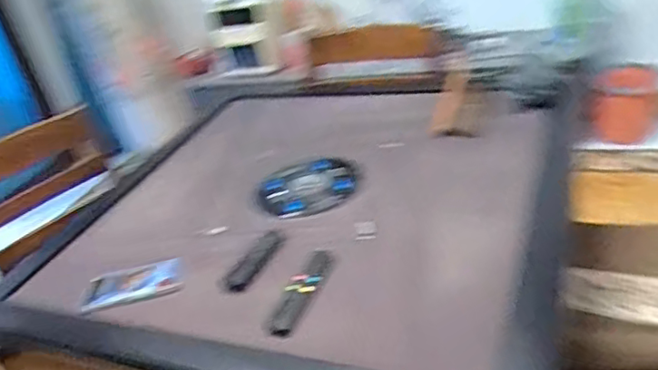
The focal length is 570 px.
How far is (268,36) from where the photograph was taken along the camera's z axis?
8.904 ft

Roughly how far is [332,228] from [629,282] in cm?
61.5

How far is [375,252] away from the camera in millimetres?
967

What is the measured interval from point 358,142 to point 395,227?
37.5cm

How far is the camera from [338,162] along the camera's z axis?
4.061 ft

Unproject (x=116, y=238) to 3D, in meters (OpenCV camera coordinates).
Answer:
(-0.436, 0.109, 1.165)

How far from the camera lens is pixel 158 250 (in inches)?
45.38

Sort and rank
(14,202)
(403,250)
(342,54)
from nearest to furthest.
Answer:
(403,250)
(14,202)
(342,54)

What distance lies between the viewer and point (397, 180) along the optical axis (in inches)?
46.15

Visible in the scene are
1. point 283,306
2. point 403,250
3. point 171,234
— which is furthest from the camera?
point 171,234

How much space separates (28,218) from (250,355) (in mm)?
1305

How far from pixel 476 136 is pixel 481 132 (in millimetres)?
15

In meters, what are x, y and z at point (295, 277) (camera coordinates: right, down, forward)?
(-0.054, 0.149, 0.919)

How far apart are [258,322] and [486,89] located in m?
0.880

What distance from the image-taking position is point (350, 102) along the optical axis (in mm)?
1638

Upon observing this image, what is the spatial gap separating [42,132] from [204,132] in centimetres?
51.8

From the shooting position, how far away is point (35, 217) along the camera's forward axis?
1.773 m

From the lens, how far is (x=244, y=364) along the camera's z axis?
815mm

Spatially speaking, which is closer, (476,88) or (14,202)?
(476,88)

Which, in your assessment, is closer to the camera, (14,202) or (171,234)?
(171,234)

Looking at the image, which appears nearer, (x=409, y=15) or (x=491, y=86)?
(x=491, y=86)

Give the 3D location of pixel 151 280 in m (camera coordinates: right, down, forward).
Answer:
(-0.307, 0.165, 0.980)

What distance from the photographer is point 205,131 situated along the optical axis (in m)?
1.632
